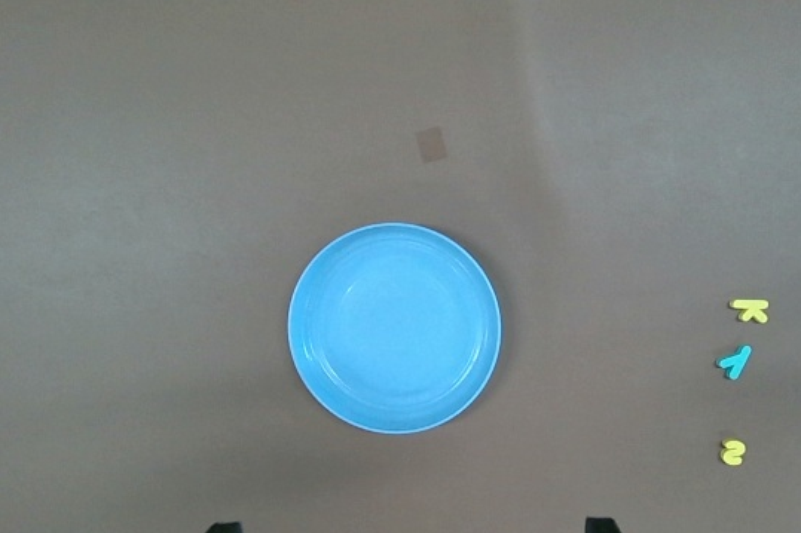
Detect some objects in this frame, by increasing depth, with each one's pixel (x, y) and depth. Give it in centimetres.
yellow letter: [749, 309], 54.4 cm
blue letter: [734, 364], 55.0 cm
blue plate: [394, 327], 55.3 cm
yellow letter: [733, 452], 55.8 cm

